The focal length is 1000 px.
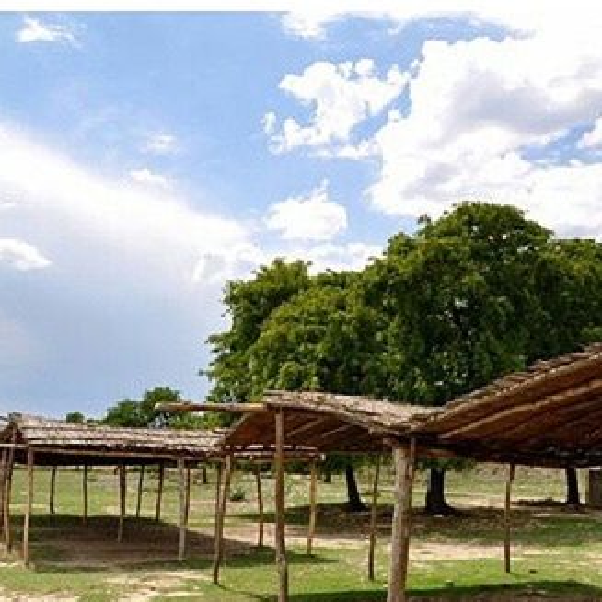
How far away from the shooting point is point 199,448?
1814 cm

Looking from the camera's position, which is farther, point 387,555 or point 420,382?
point 420,382

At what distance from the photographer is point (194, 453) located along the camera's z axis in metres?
18.2

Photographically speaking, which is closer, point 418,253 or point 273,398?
point 273,398

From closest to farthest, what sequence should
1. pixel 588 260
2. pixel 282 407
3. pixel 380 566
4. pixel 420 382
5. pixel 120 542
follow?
1. pixel 282 407
2. pixel 380 566
3. pixel 120 542
4. pixel 420 382
5. pixel 588 260

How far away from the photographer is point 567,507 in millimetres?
30318

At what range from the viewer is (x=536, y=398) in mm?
8019

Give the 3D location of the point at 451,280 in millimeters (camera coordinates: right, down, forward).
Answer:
(3891, -527, 25814)

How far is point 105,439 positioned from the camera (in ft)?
58.8

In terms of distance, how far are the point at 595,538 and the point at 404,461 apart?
13.9m

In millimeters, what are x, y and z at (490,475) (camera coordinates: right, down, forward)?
(8971, 8260, 46647)

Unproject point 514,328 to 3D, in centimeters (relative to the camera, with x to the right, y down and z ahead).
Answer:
(567, 72, 2640)

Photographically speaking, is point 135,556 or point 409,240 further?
point 409,240

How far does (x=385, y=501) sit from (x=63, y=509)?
10.2m

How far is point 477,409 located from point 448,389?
16.7 metres

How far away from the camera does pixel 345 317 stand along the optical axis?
88.6ft

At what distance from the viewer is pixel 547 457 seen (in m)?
12.7

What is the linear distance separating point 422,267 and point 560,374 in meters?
19.2

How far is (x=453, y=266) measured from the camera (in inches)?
1027

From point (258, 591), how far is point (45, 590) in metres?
2.89

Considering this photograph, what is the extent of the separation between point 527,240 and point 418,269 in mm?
3824

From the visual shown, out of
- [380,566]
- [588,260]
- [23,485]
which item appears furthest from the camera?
[23,485]

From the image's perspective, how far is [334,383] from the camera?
26041 mm
